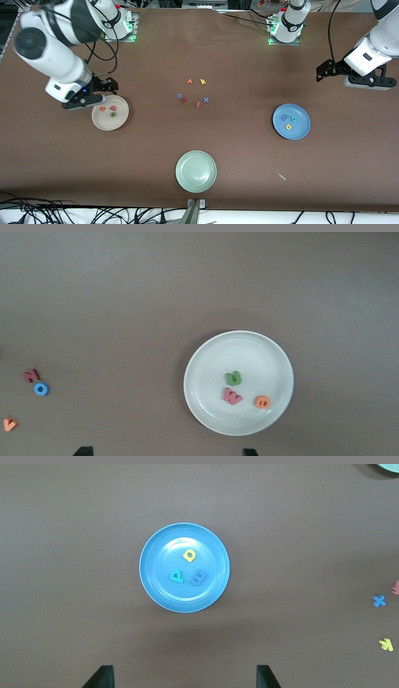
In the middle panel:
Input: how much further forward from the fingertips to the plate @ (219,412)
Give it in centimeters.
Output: 32.6 centimeters
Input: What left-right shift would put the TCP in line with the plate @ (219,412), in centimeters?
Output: Right 7.4 centimeters
